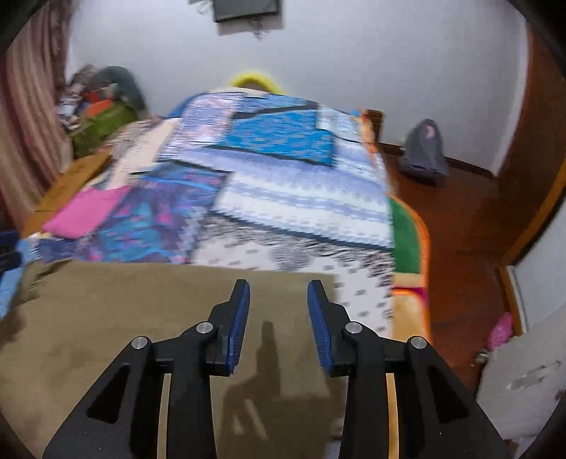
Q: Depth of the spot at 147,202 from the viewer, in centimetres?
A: 29.3
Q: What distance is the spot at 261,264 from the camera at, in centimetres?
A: 25.8
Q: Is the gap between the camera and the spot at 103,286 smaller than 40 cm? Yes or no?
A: Yes
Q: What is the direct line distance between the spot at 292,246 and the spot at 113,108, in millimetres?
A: 1780
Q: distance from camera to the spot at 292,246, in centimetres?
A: 26.8
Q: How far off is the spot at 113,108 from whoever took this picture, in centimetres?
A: 109.1
